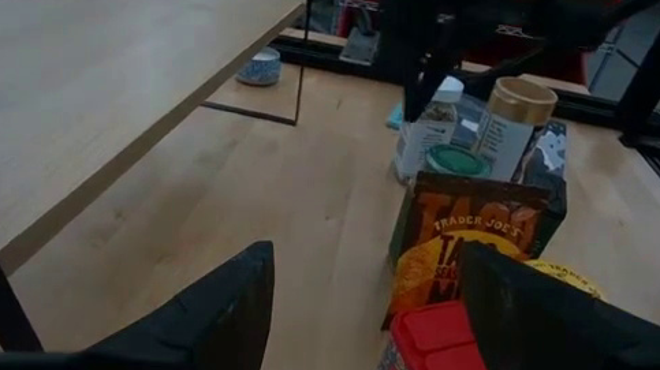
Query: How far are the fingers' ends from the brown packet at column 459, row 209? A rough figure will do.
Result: About 16 cm.
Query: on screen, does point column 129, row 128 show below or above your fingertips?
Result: Above.
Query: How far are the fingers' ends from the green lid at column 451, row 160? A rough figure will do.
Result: About 21 cm.
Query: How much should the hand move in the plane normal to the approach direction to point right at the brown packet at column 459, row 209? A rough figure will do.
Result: Right: 7 cm, then down: 5 cm.
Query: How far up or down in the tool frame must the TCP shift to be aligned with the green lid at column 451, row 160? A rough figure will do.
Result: Down: 3 cm.
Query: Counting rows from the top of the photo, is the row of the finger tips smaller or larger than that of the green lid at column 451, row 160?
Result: Larger.
